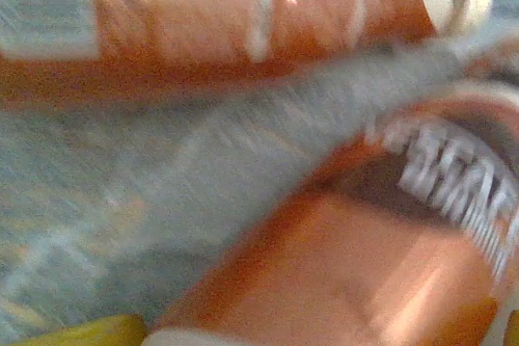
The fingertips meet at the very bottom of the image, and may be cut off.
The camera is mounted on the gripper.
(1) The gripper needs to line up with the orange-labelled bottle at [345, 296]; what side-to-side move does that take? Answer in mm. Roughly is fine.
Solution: To be in line with the orange-labelled bottle at [345, 296], the fingertips should slide 3 millimetres to the right.
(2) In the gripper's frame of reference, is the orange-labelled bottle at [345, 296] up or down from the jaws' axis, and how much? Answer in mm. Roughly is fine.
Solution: In the eye-in-hand camera, the up/down gap between the gripper's aim and the orange-labelled bottle at [345, 296] is 25 millimetres up.
